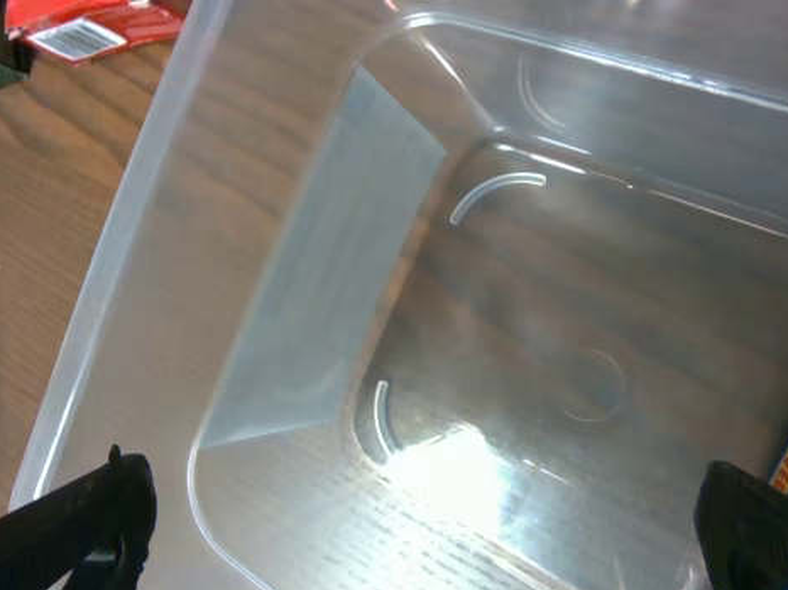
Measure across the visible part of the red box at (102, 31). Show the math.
Real size: about 6.2 cm
Endpoints: (7, 31), (178, 31)
Size in the image = 178 - 7 = 171 px
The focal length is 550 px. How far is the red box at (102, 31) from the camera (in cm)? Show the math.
Distance = focal length * real size / size in the image = 550 * 6.2 / 171 = 19.9 cm
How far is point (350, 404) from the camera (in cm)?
17.9
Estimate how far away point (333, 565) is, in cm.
17.9
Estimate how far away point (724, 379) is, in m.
0.142
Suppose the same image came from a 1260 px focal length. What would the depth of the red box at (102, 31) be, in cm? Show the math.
Distance = focal length * real size / size in the image = 1260 * 6.2 / 171 = 45.7 cm
